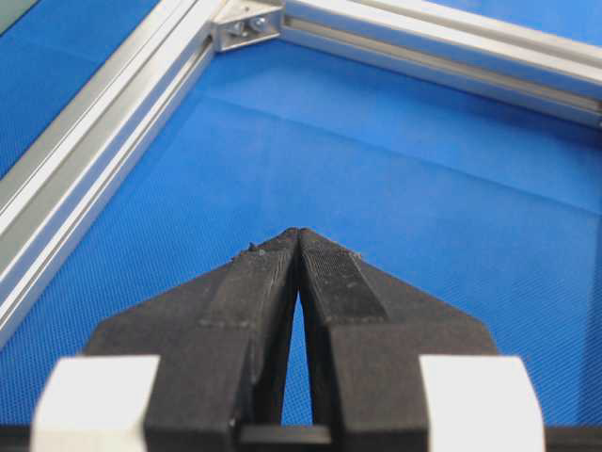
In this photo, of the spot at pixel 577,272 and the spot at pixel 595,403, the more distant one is the spot at pixel 577,272.
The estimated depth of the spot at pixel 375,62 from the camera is 33.1 centimetres.
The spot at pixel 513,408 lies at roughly 6.2 centimetres from the camera.
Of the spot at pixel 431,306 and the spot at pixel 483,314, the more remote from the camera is the spot at pixel 483,314.
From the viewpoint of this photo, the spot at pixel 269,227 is 26.8 centimetres away.
